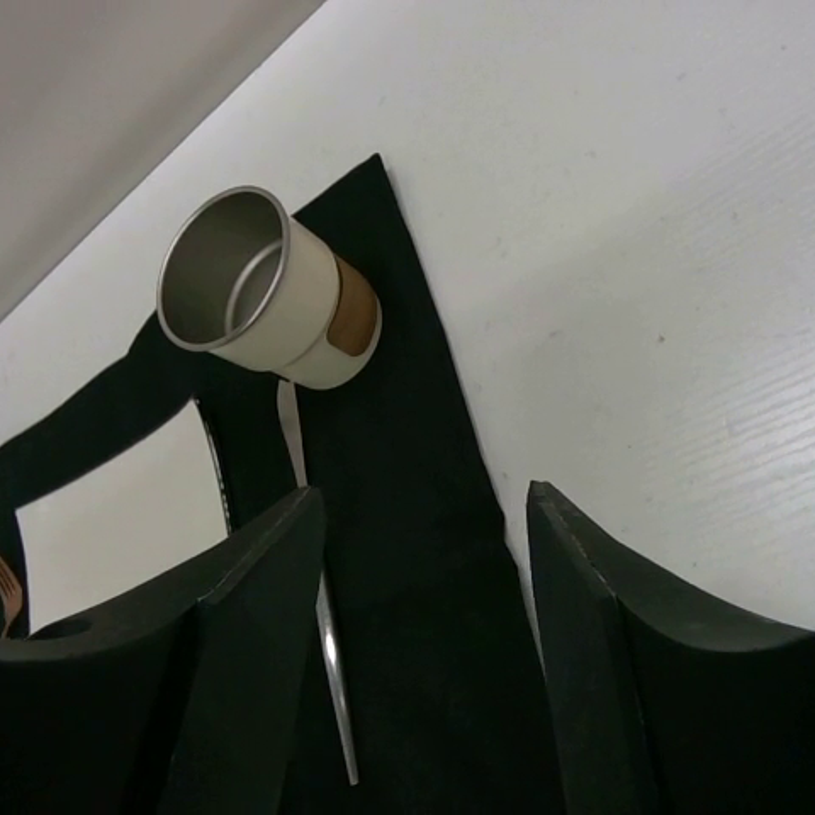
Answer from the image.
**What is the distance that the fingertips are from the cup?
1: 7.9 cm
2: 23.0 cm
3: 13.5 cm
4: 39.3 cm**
2

